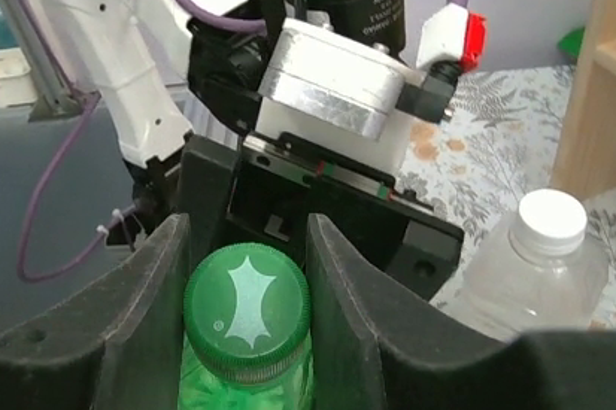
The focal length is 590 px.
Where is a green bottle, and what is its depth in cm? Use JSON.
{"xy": [246, 386], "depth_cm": 12.4}
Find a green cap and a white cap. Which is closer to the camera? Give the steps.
Green cap: pixel (246, 312), depth ~ 12.3 cm
White cap: pixel (548, 227), depth ~ 34.8 cm
Depths: 12.3 < 34.8
Answer: green cap
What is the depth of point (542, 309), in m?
0.364
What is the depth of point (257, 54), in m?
0.340
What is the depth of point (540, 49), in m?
0.846
